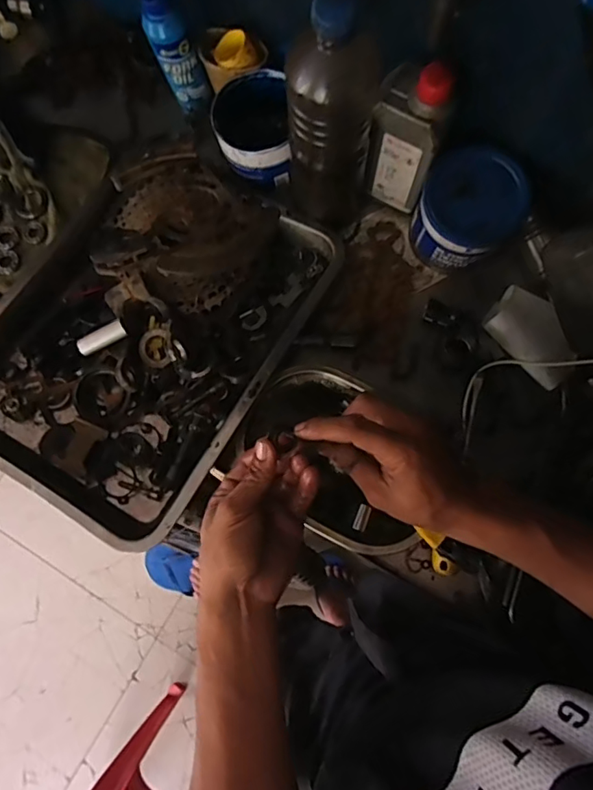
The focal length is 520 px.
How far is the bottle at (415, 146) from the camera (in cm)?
53.0
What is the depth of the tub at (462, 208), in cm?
56.2
